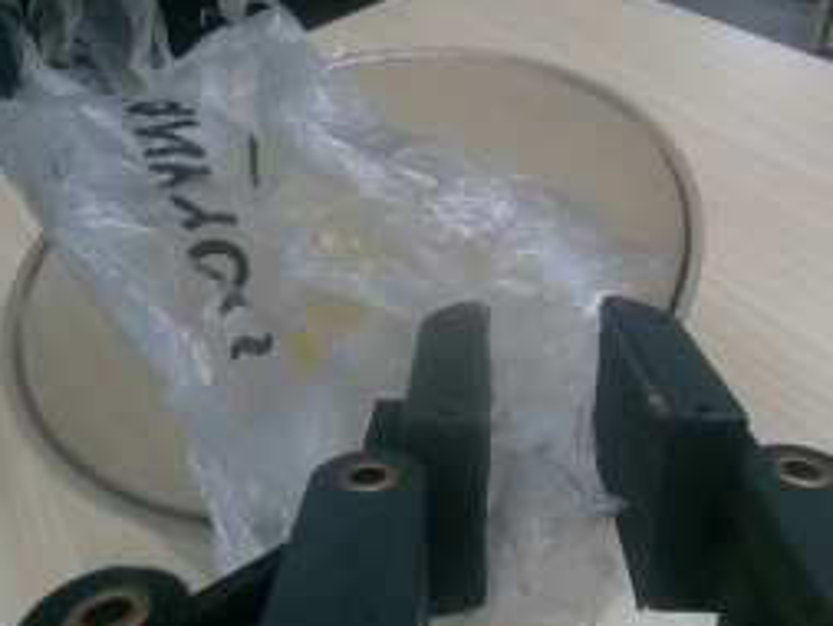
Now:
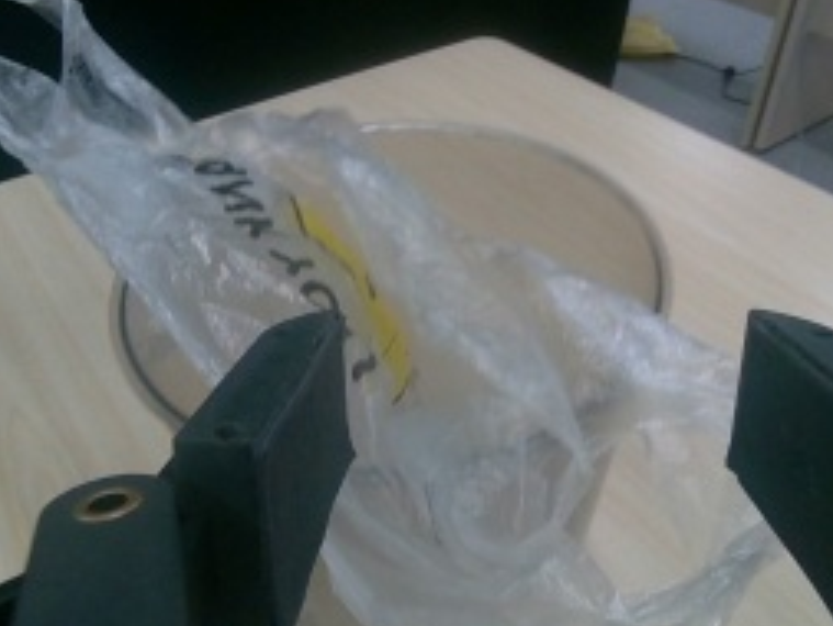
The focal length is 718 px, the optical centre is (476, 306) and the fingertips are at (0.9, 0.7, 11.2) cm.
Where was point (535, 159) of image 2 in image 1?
[536, 82]
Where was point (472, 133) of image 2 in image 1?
[458, 57]
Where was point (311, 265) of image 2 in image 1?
[232, 219]
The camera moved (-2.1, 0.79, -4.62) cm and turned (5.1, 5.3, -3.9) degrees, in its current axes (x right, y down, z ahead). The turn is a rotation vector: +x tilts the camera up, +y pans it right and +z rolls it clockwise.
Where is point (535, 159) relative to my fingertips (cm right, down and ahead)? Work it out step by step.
Same point in image 1: (536, 82)
Lens distortion: small
Corrected for the turn = (536, 82) rotated by (-5.1, -5.3, 3.9) degrees = (481, 153)
Disparity in x = 481 - 535 = -54 px
Pixels from centre = 481 - 476 = 5 px
Depth = (focal length * move right - pixels from centre * move ahead) / disparity = (718 * (-2.1) - 5 * (-4.62)) / (-54) = (-1507.8 - (-23.1)) / (-54) = -1484.7 / (-54) = 27.5 cm
Right of the camera = (x - centre x) * depth / focal length = (535 - 476) * 27.5 / 718 = 2.3 cm
Down from the camera = (y - centre y) * depth / focal length = (159 - 306) * 27.5 / 718 = -5.6 cm
From the fingertips = (right, down, depth) - fingertips = (2.3, -5.6, 27.5) - (0.9, 0.7, 11.2) = (1.4, -6.3, 16.3) cm
Would the fingertips close on that exact spot? no
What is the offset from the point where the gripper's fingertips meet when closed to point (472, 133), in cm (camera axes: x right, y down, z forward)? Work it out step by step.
Same point in image 1: (458, 57)
Lens distortion: small
Corrected for the turn = (458, 57) rotated by (-5.1, -5.3, 3.9) degrees = (407, 123)
Disparity in x = 407 - 472 = -65 px
Pixels from centre = 407 - 476 = -69 px
Depth = (focal length * move right - pixels from centre * move ahead) / disparity = (718 * (-2.1) - (-69) * (-4.62)) / (-65) = (-1507.8 - 318.78) / (-65) = -1826.58 / (-65) = 28.1 cm
Right of the camera = (x - centre x) * depth / focal length = (472 - 476) * 28.1 / 718 = -0.2 cm
Down from the camera = (y - centre y) * depth / focal length = (133 - 306) * 28.1 / 718 = -6.8 cm
From the fingertips = (right, down, depth) - fingertips = (-0.2, -6.8, 28.1) - (0.9, 0.7, 11.2) = (-1.1, -7.5, 16.9) cm
Would the fingertips close on that exact spot? no
